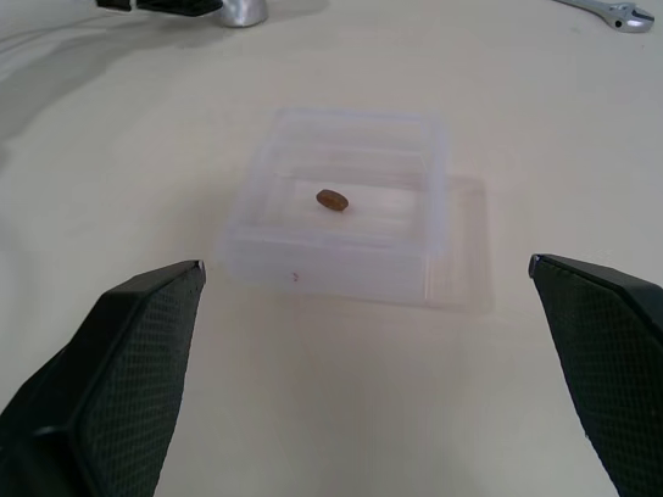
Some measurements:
camera-nearest of the spot at (233,5) and the spot at (581,325): The spot at (581,325).
closest between the spot at (542,1) and the spot at (148,307): The spot at (148,307).
depth at the spot at (179,290): 3.5 inches.
distance from camera to the spot at (440,266): 9.0 inches.
camera range to the spot at (373,281): 8.7 inches.
estimated 3D distance, the spot at (581,325) to the spot at (373,281): 5.4 inches.
measured distance the spot at (233,5) to the spot at (148,307): 15.8 inches.
